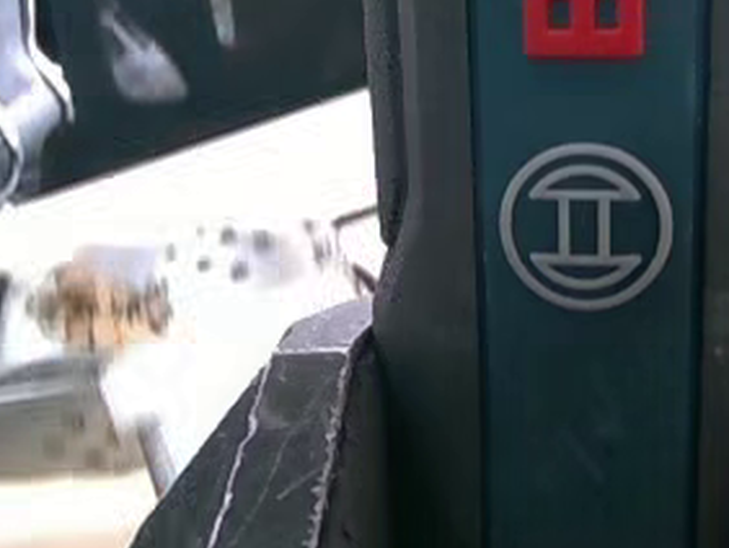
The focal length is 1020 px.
### Does the camera see the point at (40, 221) at a greater distance than the point at (249, 399)?
yep

### Distance of the point at (611, 259) from the lens?
approx. 6.5 cm

### Checking: how far is the point at (448, 29) from my camera right now?
approx. 6.5 cm

### What's the camera depth reading for the point at (688, 254)?
approx. 6.4 cm

### Give an estimate of the distance between the point at (40, 221) and the point at (254, 290).
approx. 48.2 cm

### Based on this photo, what's the distance between the point at (249, 399) and the point at (688, 254)?
approx. 3.3 cm

### Any idea how far the point at (668, 182) is from the point at (448, 29)?
approx. 1.7 cm

